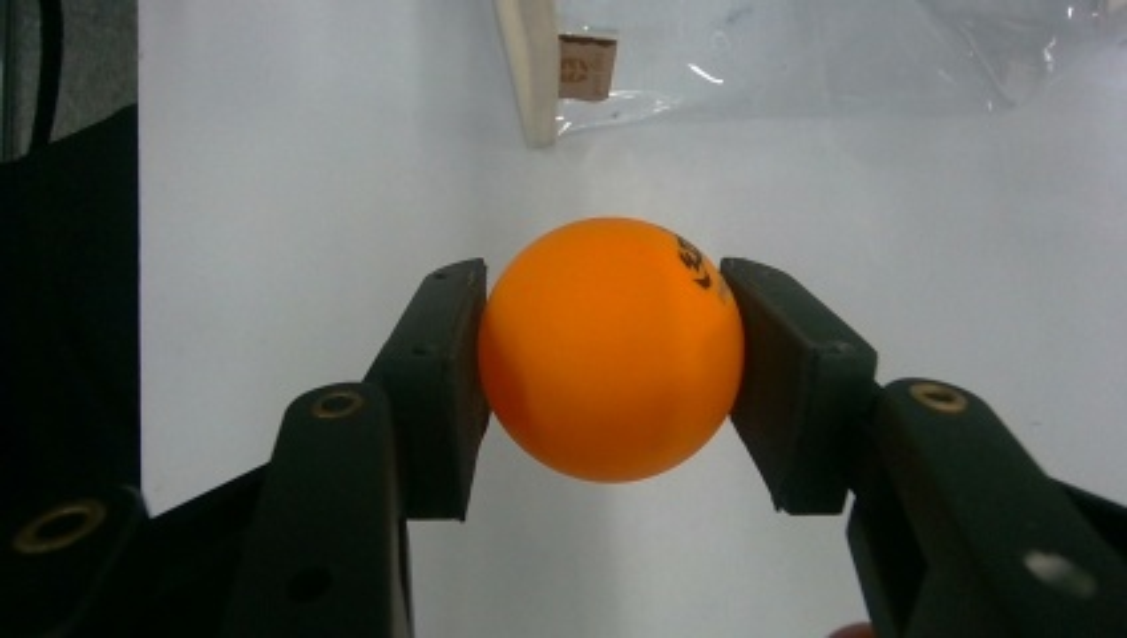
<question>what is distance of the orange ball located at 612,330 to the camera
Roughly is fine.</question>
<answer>Approx. 8 cm</answer>
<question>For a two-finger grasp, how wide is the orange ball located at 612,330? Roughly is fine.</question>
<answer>Approx. 4 cm</answer>
